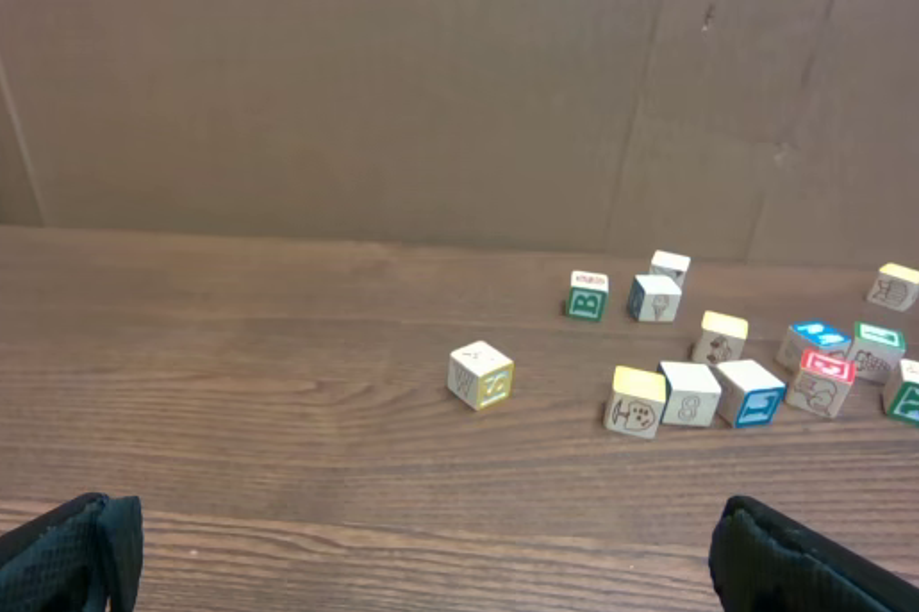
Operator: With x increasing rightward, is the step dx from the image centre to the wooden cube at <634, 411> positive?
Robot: yes
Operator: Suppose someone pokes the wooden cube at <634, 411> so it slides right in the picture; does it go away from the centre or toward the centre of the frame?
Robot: away from the centre
